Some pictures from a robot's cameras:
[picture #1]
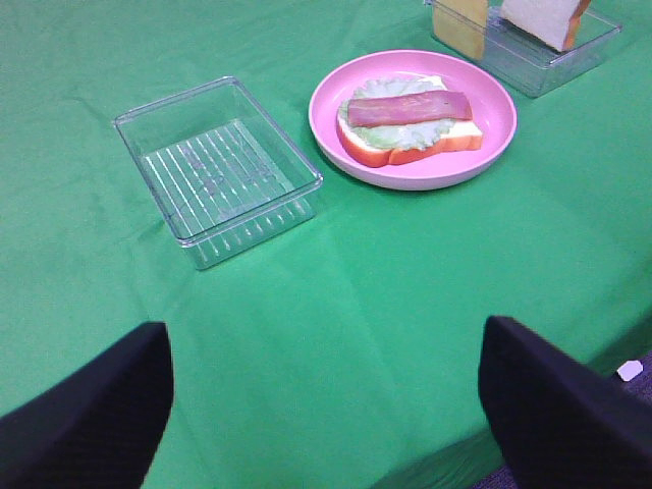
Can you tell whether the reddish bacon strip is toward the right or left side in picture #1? Right.
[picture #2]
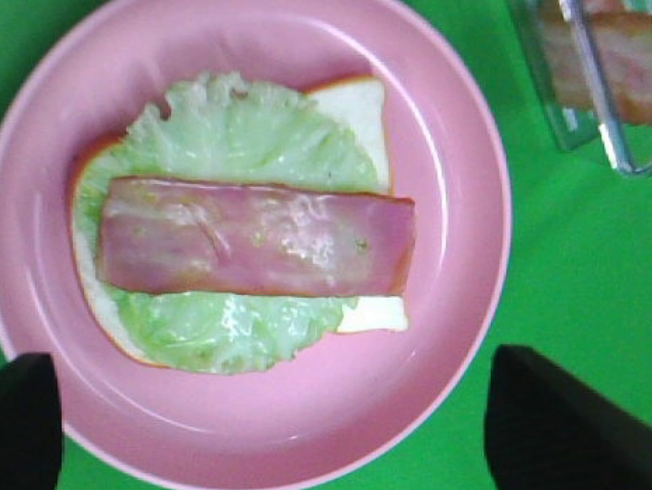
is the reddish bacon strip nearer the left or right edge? Left.
